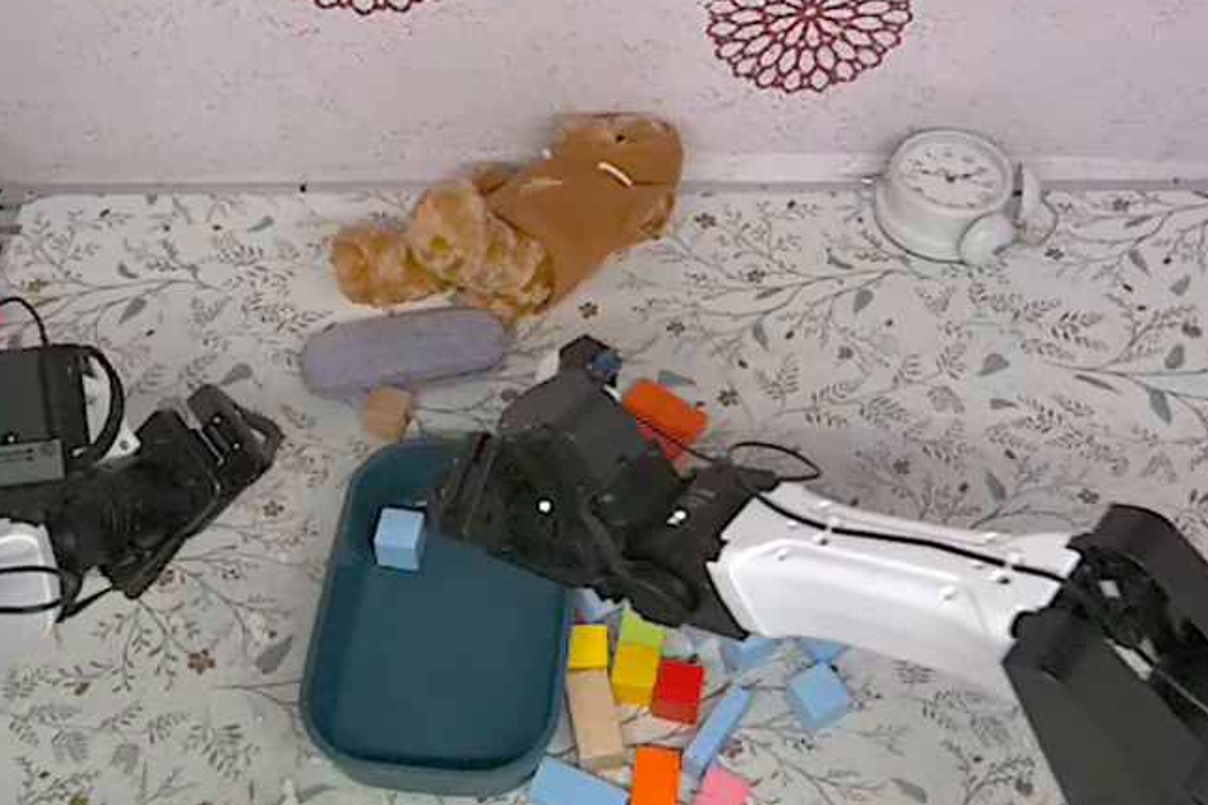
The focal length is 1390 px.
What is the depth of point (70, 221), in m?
1.22
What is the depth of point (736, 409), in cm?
109.4
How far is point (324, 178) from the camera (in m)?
1.26
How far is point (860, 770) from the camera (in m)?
0.91
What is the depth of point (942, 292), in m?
1.18
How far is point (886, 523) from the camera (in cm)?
63.0
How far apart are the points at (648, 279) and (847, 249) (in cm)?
17.6
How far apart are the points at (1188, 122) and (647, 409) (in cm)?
56.7
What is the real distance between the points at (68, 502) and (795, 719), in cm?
49.2
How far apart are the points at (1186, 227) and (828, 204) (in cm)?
31.1
